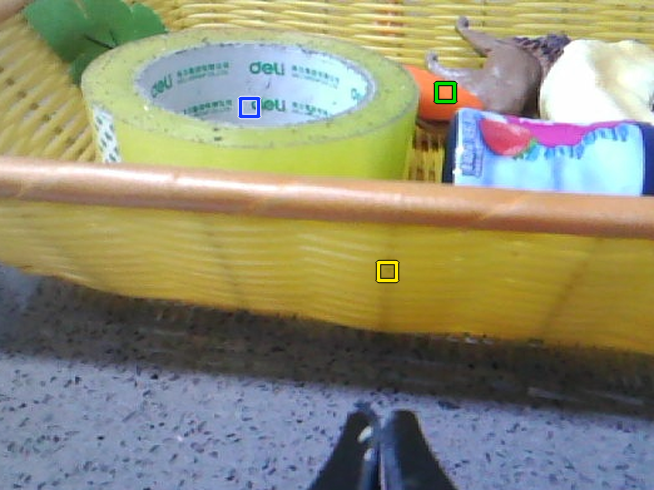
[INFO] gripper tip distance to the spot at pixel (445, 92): 20.9 centimeters.
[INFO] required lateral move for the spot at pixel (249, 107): Left.
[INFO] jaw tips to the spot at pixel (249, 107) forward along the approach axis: 16.9 centimeters.
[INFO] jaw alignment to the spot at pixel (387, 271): Right 0.2 centimeters / up 2.2 centimeters.
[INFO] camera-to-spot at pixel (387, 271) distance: 15.0 centimeters.
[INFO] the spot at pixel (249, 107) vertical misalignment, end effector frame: Up 5.1 centimeters.
